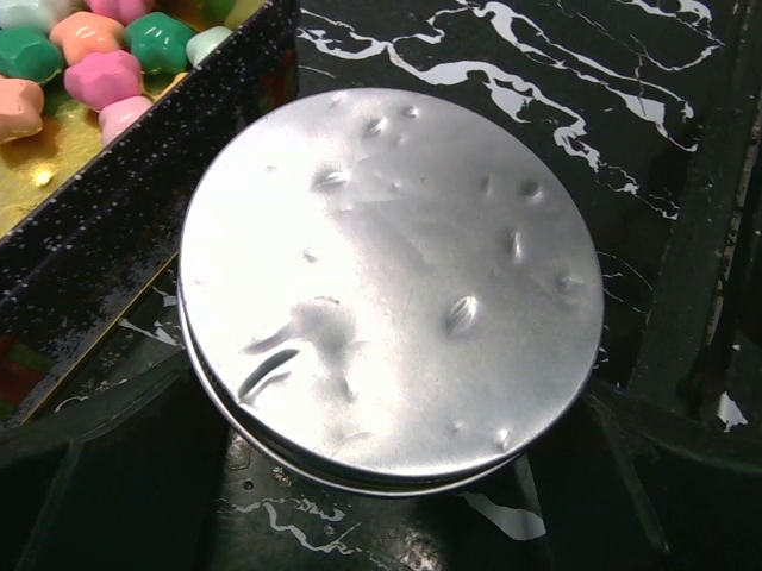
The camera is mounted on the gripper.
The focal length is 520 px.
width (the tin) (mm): 77
